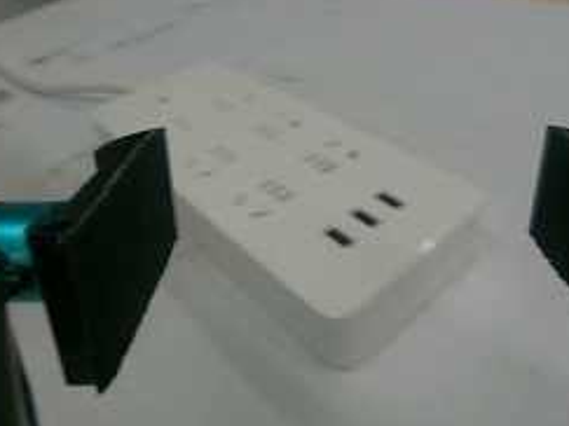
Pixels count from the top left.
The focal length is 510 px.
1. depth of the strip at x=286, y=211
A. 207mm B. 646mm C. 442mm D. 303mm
A. 207mm
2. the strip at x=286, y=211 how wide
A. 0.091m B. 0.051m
A. 0.091m
